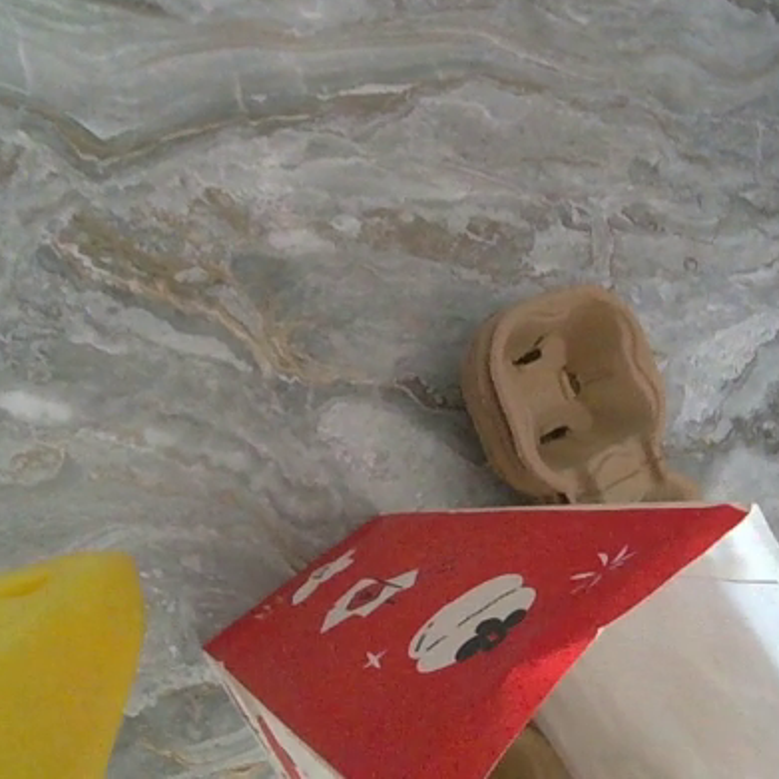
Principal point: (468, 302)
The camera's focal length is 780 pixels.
Output the position of the brown cup carrier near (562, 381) minus the position of the fingertips, along camera axes x forward, y left, z up, in centimetres.
36.8, -5.5, -1.2
